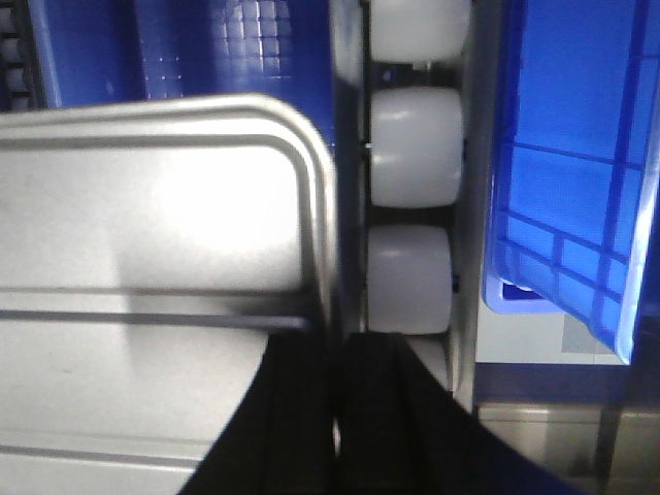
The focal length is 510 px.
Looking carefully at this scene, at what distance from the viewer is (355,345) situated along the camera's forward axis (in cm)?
10.4

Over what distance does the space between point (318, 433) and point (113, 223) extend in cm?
7.2

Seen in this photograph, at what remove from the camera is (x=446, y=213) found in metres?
0.188

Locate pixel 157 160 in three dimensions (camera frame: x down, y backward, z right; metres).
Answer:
(-0.016, -0.113, -0.038)

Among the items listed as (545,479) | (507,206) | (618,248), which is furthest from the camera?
(507,206)

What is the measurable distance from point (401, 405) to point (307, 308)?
3.7cm

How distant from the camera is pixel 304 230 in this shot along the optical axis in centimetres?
11.5

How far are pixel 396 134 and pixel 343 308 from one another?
8.0 cm

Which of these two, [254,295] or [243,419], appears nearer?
[243,419]

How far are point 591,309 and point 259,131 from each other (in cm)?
37.7

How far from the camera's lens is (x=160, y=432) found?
0.440 feet

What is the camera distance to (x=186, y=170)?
113 millimetres

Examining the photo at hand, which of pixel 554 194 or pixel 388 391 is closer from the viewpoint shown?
pixel 388 391

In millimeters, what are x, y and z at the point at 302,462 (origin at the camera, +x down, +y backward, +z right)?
(32, -72, -4)

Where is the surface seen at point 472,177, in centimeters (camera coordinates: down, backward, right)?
(-1.8, -17.7, 5.0)

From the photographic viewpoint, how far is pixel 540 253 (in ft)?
1.530

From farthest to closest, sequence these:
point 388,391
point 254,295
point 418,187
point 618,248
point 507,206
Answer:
1. point 507,206
2. point 618,248
3. point 418,187
4. point 254,295
5. point 388,391

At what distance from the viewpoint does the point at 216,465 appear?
0.071 metres

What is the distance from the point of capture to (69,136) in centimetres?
11.4

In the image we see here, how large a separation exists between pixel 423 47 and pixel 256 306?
11.7 cm

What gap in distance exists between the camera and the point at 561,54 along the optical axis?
425 mm

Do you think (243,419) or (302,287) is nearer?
(243,419)

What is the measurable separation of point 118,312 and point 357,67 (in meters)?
0.095
